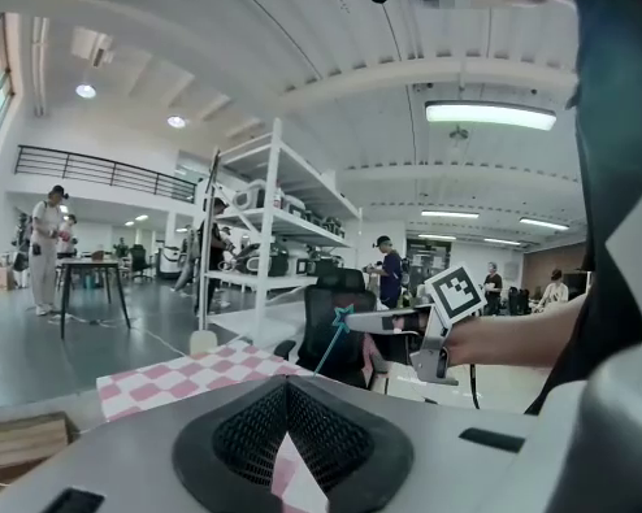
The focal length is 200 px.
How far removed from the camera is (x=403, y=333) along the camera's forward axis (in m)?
0.261

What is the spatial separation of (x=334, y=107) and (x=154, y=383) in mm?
2649

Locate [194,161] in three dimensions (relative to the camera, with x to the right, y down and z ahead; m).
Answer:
(-4.515, -3.683, 6.050)

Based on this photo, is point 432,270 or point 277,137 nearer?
point 277,137

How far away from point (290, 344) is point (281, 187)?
4.626 feet

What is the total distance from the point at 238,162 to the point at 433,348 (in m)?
1.551

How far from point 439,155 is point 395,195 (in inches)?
64.49

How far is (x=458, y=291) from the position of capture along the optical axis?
23.0 centimetres

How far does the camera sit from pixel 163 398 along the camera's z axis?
33.4cm

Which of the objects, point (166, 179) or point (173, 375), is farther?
point (166, 179)

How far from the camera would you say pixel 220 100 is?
14.342 ft

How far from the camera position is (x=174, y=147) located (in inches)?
204.02

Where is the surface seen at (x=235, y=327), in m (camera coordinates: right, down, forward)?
(-0.579, 0.493, 1.208)

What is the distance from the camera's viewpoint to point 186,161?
5809 mm

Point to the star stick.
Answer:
[330, 347]

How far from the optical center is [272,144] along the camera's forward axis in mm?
1065

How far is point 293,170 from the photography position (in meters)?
1.431

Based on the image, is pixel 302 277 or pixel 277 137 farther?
pixel 302 277
